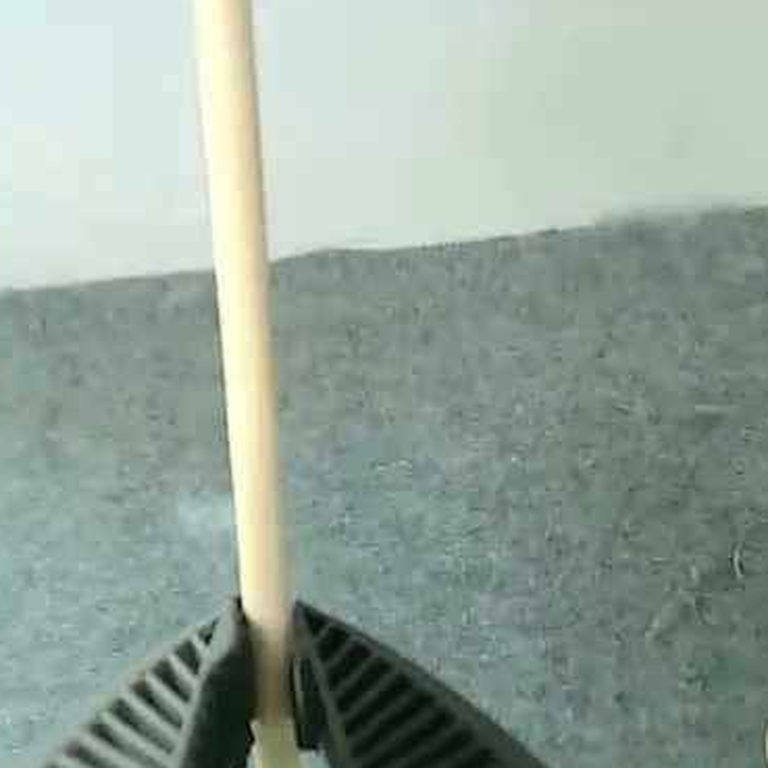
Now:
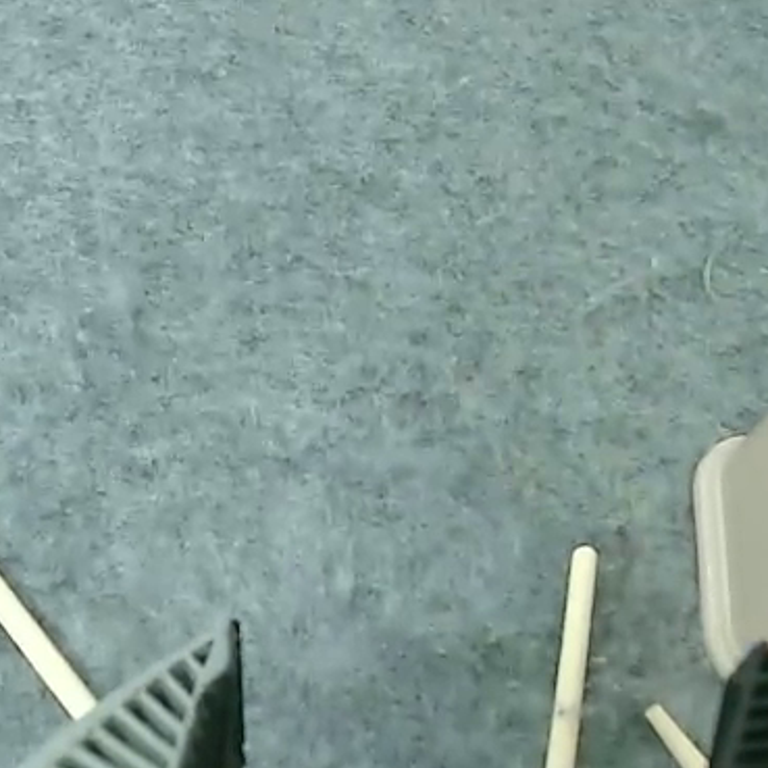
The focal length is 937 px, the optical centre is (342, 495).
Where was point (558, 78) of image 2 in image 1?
[582, 420]
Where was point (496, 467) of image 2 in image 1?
out of view
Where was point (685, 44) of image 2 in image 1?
[673, 344]
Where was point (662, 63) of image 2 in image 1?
[658, 371]
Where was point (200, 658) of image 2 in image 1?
on the gripper
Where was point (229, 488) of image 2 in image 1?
out of view
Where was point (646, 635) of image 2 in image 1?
out of view
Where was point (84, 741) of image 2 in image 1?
on the gripper
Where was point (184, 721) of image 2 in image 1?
on the gripper
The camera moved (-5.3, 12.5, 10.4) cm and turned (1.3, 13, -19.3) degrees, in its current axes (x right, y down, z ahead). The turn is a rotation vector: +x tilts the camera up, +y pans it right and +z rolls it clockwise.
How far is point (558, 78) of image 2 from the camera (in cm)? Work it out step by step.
Match in image 1: (582, 420)
Lens distortion: small
With the camera's turn undone = (582, 420) rotated by (-1.3, -13, 19.3) degrees = (375, 489)
Shift in y = 489 − 78 = 411 px
Pixels from centre = 489 − 495 = -6 px
Depth = (focal length × move down − pixels from centre × move ahead) / shift = (937 × 12.5 − (-6) × 10.4) / 411 = (11712.5 − (-62.4)) / 411 = 11774.9 / 411 = 28.6 cm
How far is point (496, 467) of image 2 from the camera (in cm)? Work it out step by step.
Match in image 1: out of view, so can't triangulate
Depth ≈ 22.3 cm
